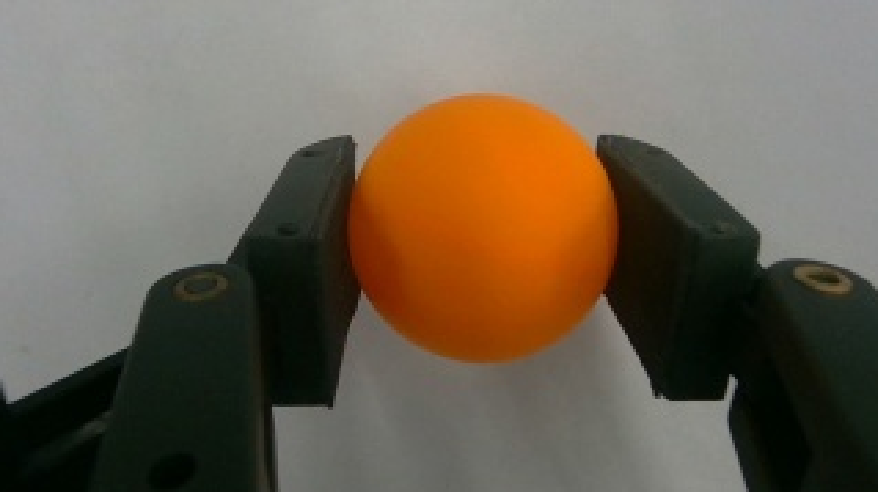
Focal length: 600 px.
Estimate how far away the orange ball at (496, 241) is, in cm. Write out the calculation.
Physical size: about 4.1 cm
Edges: (388, 133), (577, 322)
Size in pixels = sqrt((577 - 388)^2 + (322 - 133)^2) = 267 px
Distance = focal length * physical size / size in pixels = 600 * 4.1 / 267 = 9.2 cm
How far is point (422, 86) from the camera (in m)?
0.128
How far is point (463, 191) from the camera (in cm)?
8.6
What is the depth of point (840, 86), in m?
0.126
